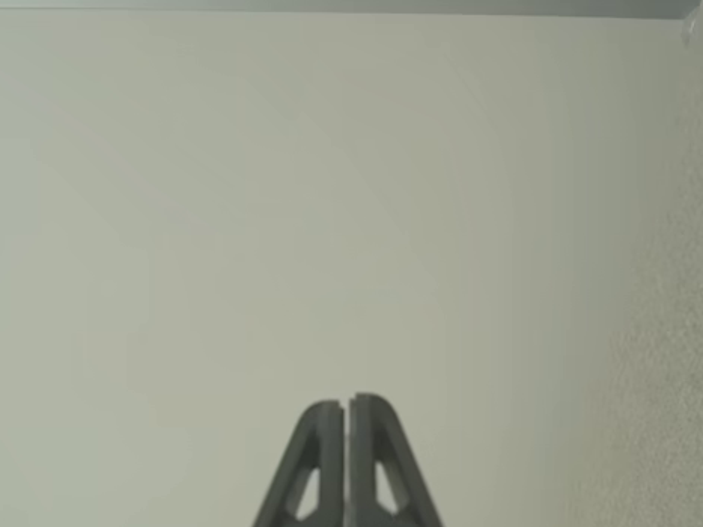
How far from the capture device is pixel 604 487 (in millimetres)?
412

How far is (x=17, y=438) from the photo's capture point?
83.9 centimetres

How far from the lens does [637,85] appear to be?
0.656 m

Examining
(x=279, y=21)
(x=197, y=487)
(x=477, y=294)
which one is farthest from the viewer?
(x=197, y=487)

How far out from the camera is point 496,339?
0.774 m

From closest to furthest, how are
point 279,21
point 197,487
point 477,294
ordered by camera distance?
point 279,21, point 477,294, point 197,487

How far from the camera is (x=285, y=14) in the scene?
0.631m

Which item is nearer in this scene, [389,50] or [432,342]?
[389,50]

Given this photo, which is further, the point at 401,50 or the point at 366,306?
the point at 366,306

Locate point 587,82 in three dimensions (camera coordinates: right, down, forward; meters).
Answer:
(0.197, -0.152, 0.655)

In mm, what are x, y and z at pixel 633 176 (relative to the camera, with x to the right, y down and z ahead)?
(251, -77, 692)

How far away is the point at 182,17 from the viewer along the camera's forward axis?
24.94 inches

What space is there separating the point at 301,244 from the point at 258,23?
20.1 centimetres

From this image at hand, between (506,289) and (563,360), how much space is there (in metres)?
0.110

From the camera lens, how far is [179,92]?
0.660 m

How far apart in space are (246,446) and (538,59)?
51.0 cm

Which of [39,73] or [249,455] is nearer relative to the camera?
[39,73]

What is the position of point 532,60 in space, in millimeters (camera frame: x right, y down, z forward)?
(147, -167, 646)

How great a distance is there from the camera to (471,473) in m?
0.864

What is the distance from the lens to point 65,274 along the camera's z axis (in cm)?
74.1

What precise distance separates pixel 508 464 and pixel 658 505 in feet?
1.767

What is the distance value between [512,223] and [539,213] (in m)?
0.026

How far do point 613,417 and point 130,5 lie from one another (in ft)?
1.603
